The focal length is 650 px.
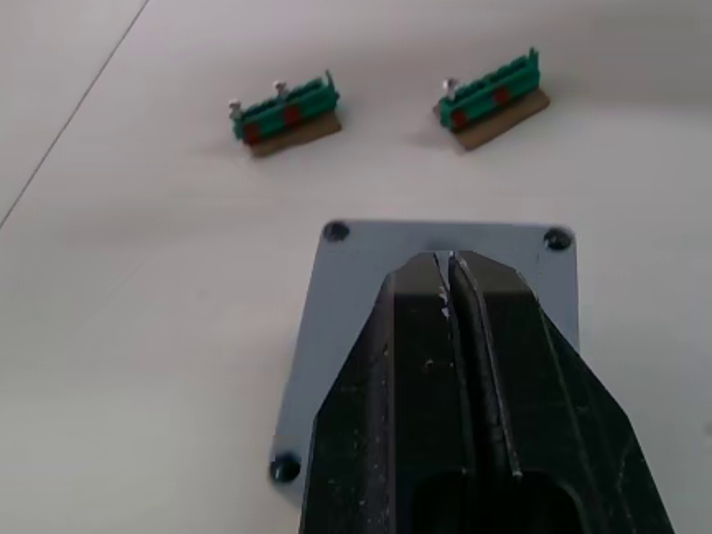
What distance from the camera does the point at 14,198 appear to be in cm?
29.6

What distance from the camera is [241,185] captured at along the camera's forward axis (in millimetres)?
275

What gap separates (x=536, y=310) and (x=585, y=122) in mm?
212

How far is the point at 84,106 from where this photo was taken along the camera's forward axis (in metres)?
0.321

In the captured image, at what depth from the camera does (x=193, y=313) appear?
24.6 centimetres

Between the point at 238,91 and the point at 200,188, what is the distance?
5.6 cm

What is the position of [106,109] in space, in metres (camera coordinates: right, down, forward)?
(-0.122, -0.077, 0.316)

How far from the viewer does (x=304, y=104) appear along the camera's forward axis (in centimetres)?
27.8

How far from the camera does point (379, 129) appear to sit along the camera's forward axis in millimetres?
278

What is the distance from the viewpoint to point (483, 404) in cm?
6.4

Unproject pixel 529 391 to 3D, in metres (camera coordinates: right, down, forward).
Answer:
(0.017, 0.012, 0.064)

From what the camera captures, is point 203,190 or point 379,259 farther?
point 203,190

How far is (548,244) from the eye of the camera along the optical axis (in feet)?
0.544

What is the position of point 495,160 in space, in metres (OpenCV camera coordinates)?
(0.057, -0.043, 0.259)

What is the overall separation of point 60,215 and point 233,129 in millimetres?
84

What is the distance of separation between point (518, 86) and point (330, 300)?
0.146 metres

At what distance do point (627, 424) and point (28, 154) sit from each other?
1.030 feet

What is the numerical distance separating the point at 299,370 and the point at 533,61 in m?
0.172

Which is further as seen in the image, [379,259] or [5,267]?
[5,267]

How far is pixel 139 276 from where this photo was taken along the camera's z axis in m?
0.260
